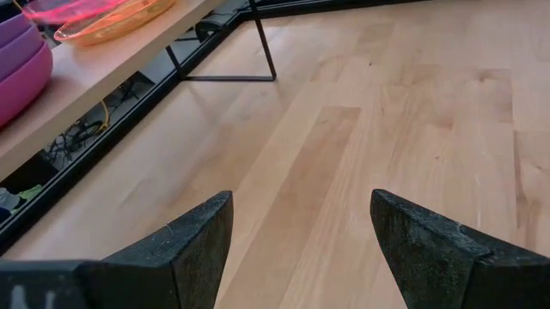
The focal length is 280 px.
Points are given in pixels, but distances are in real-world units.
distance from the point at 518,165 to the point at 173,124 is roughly 40.7 cm
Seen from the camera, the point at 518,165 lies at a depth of 22.3 cm.
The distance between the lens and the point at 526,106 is 25.8 cm.
